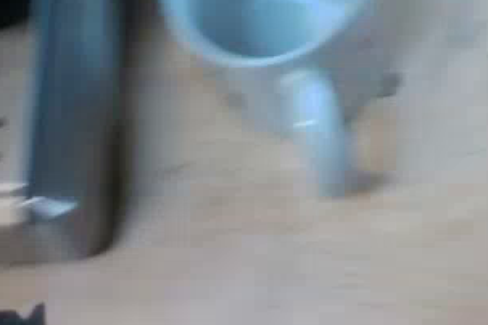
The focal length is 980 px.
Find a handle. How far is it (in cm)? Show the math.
Position in the image: (316, 111)
Edge pixels: (299, 138), (345, 127)
Apparent size = √((345 - 299)² + (138 - 127)²) = 47 px
Actual size ≈ 1.9 cm
Depth = focal length · actual size / apparent size = 980 · 1.9 / 47 = 39.6 cm
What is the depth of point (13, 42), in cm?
44.2
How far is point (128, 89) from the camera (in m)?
0.490
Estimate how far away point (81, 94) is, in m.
0.435
